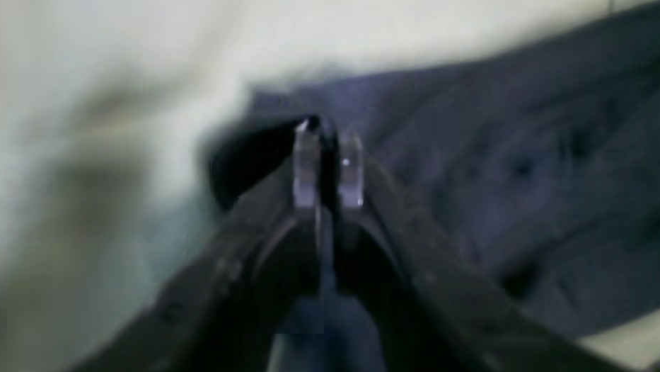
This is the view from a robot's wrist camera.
Compute the depth of the spot at (30,47) in camera coordinates. Roughly is fine. Reply in plain English.
Answer: Roughly 16 cm from the viewpoint.
Compute the depth of the spot at (74,86) in camera coordinates. Roughly is fine. Reply in plain English.
Answer: Roughly 17 cm from the viewpoint.
Compute the depth of the spot at (10,183) in camera coordinates. Roughly is fine. Reply in plain English.
Answer: Roughly 16 cm from the viewpoint.
Compute the depth of the spot at (70,164) in camera coordinates. Roughly is fine. Reply in plain English.
Answer: Roughly 16 cm from the viewpoint.
Compute the depth of the spot at (208,149) in camera coordinates. Roughly is fine. Reply in plain English.
Answer: Roughly 18 cm from the viewpoint.
Compute the depth of the spot at (51,285) in camera coordinates. Roughly is fine. Reply in plain English.
Answer: Roughly 16 cm from the viewpoint.
How much distance separates the camera from the spot at (118,263)? Roughly is fine. Reply in plain English.
Answer: 17 cm, roughly.
